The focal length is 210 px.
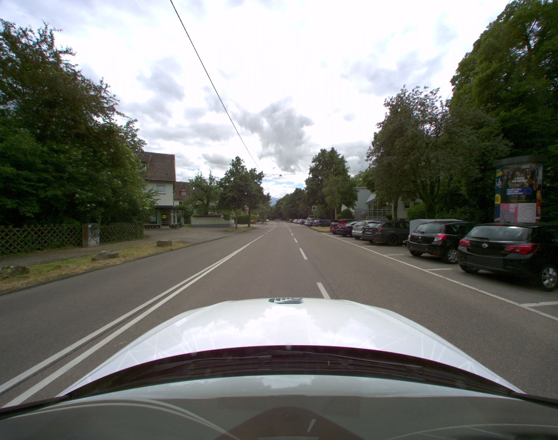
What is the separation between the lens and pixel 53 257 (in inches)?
310

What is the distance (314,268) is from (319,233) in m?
15.4

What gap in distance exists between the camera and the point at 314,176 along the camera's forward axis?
40687 millimetres

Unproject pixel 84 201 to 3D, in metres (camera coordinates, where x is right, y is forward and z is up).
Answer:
(-9.84, 10.33, 0.86)

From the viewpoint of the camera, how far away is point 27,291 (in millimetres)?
4815

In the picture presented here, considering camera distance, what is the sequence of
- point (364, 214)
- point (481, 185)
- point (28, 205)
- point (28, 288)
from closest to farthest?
point (28, 288), point (28, 205), point (481, 185), point (364, 214)

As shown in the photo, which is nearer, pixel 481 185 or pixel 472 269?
pixel 472 269

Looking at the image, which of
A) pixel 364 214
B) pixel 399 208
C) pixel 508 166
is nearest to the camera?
pixel 508 166

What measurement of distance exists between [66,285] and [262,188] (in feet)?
109

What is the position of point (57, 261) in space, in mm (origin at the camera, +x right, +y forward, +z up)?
(-7784, 7200, -1457)

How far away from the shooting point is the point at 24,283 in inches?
198

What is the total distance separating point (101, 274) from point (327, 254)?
311 inches

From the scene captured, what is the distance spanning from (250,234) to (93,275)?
667 inches

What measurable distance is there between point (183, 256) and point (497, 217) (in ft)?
47.3

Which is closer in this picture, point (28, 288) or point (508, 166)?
point (28, 288)

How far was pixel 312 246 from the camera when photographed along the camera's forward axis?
38.1ft

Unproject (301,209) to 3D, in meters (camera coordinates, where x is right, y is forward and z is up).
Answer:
(7.06, 77.58, 3.48)

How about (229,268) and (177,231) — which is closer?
(229,268)

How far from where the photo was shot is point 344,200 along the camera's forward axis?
3688cm

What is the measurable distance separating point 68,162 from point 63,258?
4539 mm

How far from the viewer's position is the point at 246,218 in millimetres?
64297

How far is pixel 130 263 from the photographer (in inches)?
306

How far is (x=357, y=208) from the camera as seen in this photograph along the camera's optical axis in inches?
2075
